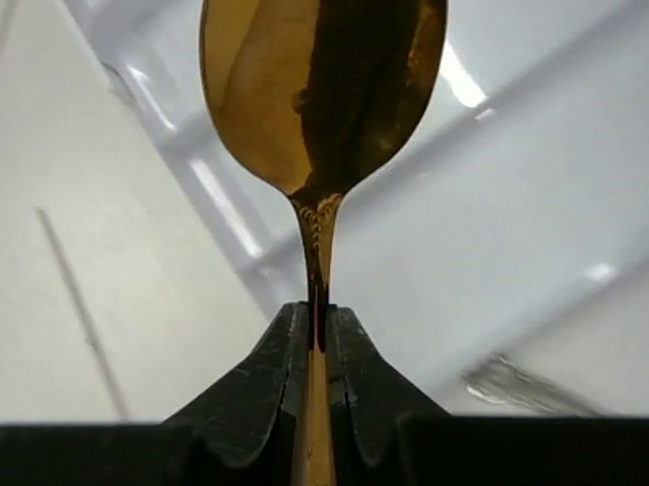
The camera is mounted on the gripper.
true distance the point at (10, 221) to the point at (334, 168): 338 millimetres.
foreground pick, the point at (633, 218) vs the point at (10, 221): The point at (633, 218).
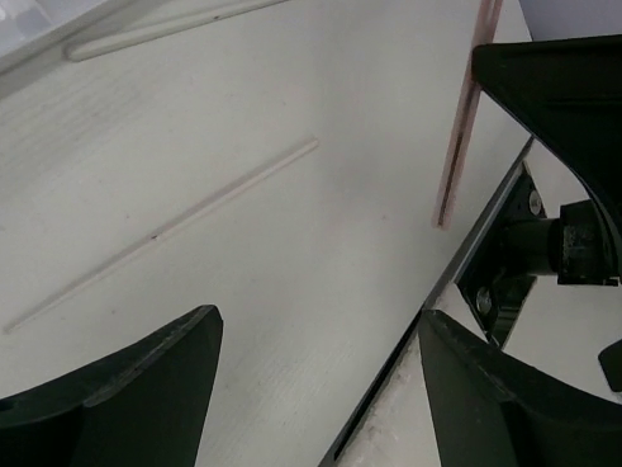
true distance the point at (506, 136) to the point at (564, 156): 399 millimetres.
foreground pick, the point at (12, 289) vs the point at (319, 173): The point at (12, 289).
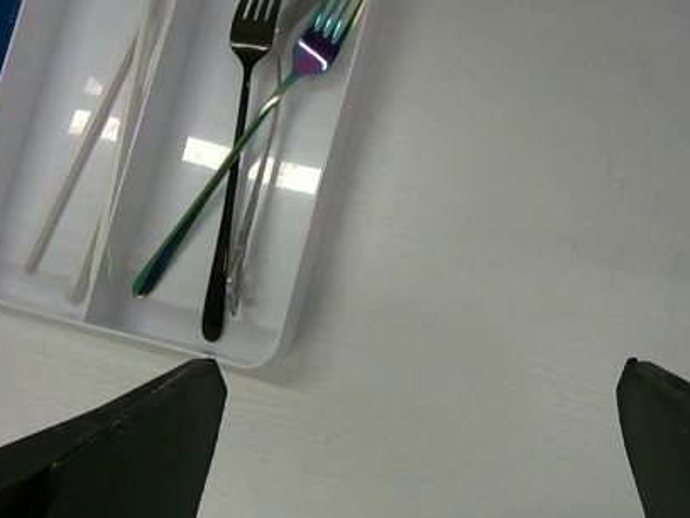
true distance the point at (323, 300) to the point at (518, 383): 115 millimetres.
